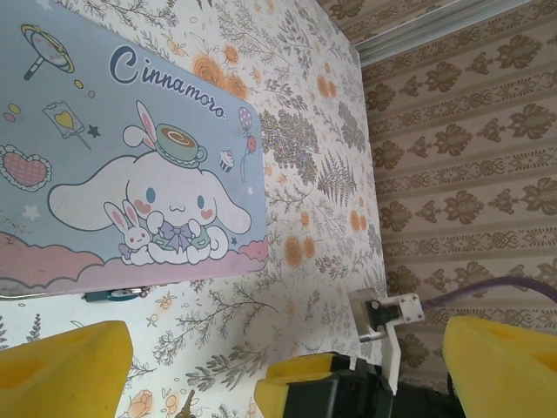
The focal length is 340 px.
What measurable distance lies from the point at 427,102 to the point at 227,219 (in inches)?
26.06

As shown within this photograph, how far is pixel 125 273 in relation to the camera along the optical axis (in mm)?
160

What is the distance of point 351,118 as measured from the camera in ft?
2.18

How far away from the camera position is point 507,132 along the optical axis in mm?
640

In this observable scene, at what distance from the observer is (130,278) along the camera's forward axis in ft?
0.53

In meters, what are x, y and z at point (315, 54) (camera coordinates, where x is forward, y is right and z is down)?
(0.568, 0.057, -0.261)

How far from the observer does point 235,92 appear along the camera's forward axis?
372mm

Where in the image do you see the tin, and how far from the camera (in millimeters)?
(130, 131), 172 millimeters

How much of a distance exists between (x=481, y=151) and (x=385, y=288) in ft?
1.09

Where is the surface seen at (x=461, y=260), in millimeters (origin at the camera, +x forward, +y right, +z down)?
(664, 355, 101)

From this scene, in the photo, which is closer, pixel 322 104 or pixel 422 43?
pixel 322 104

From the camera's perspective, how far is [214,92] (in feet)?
0.75

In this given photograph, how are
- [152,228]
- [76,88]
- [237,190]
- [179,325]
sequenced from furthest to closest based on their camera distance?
1. [179,325]
2. [237,190]
3. [152,228]
4. [76,88]

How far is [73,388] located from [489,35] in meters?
0.85

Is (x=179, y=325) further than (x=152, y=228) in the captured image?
Yes

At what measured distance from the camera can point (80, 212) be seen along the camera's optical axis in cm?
14.7

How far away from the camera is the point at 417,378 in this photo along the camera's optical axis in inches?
26.97

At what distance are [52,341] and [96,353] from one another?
10mm
